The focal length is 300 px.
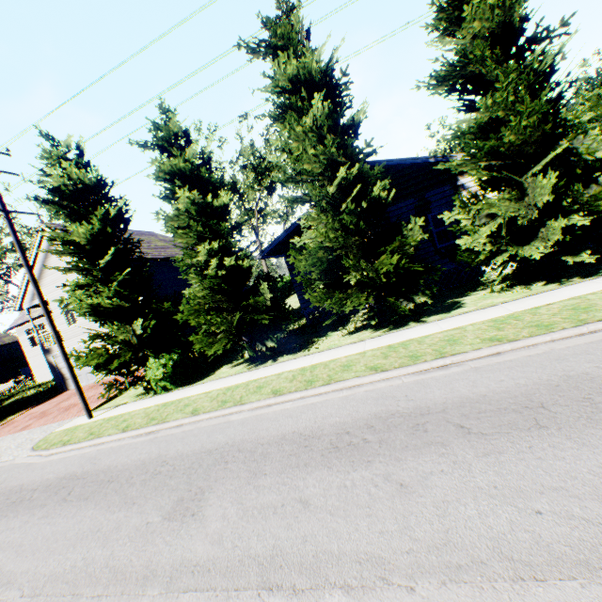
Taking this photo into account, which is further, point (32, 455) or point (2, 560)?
point (32, 455)

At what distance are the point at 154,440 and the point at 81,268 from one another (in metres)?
9.55

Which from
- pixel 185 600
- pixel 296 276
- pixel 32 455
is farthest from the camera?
pixel 296 276

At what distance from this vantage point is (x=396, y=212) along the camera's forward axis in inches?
549

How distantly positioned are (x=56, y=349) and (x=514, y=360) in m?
27.4

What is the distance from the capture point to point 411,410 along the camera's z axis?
5.16 meters

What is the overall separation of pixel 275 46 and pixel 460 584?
13.4 metres

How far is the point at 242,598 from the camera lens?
2.94m

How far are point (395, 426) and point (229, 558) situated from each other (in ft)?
9.49

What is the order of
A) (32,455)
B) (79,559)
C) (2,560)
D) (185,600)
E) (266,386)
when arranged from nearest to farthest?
(185,600) → (79,559) → (2,560) → (266,386) → (32,455)

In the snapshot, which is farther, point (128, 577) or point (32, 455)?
point (32, 455)

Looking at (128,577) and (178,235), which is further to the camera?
(178,235)

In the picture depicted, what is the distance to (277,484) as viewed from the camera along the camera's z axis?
4.44 m

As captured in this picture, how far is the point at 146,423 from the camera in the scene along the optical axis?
9.22 metres

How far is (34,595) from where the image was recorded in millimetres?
3920

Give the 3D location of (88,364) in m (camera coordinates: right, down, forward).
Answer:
(-9.03, 2.70, 12.82)

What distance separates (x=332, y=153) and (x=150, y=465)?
9.70 metres

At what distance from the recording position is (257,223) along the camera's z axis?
3612 centimetres

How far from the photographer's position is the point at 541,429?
3.75 metres

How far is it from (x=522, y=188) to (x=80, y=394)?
17491 millimetres

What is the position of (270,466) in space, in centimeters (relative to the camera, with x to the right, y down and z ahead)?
(-50, 272, 496)

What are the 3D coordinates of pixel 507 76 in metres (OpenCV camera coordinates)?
(5.73, -6.23, 8.36)

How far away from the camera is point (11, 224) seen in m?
11.9
